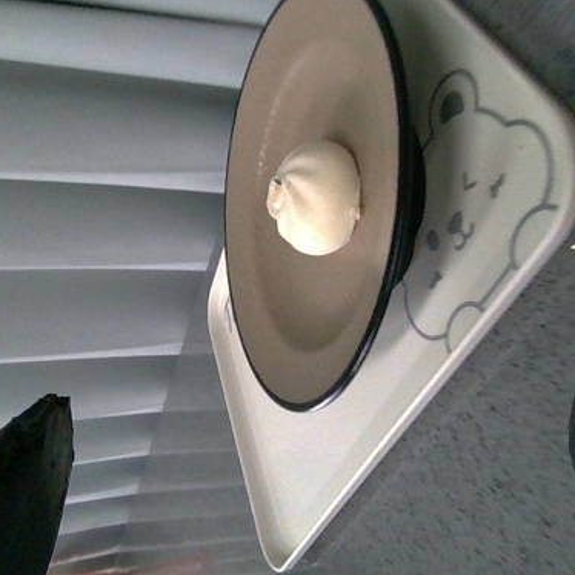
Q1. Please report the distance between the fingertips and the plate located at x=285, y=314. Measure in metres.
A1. 0.273 metres

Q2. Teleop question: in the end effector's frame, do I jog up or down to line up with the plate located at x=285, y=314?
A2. down

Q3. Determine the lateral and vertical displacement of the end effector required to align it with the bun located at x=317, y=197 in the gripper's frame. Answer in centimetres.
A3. 2.2 centimetres to the right and 4.9 centimetres down

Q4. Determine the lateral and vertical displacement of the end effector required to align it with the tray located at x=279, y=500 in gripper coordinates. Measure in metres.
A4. 0.008 metres to the right and 0.301 metres down

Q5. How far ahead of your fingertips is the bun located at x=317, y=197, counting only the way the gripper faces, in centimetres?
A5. 20.7 centimetres

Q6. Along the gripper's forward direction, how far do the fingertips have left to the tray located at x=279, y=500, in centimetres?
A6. 23.3 centimetres

